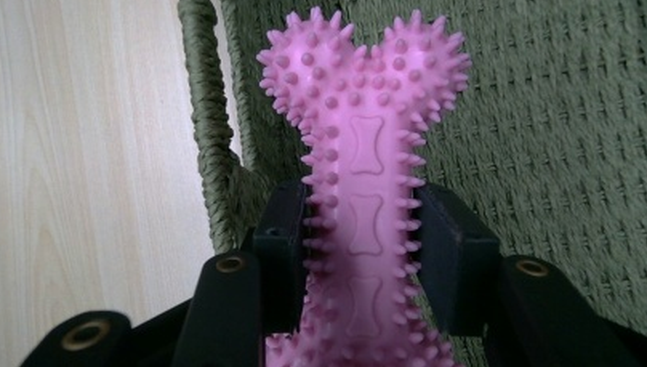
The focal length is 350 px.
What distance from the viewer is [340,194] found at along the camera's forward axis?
79mm

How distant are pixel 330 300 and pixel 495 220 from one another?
16.6 centimetres

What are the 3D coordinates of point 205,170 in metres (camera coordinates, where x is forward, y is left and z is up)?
(0.106, 0.036, 0.004)

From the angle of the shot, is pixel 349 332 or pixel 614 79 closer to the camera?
pixel 349 332

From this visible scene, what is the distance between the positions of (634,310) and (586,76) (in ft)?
0.46

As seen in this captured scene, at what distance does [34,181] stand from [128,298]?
0.11 meters

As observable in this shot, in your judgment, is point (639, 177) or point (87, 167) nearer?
point (639, 177)

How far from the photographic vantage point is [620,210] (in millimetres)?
201

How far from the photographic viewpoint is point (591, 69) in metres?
0.21

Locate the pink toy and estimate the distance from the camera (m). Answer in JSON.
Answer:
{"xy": [362, 141], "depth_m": 0.079}

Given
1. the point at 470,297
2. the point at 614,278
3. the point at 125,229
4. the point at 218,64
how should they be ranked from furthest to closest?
the point at 125,229 > the point at 614,278 > the point at 218,64 > the point at 470,297

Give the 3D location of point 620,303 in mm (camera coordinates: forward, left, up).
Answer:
(199, -171, -69)

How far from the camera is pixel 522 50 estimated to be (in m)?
0.21

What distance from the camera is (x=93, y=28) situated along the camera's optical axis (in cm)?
24.7

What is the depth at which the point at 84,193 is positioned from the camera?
0.24 m

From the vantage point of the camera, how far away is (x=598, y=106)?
20.5 cm

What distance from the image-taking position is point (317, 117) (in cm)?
8.2
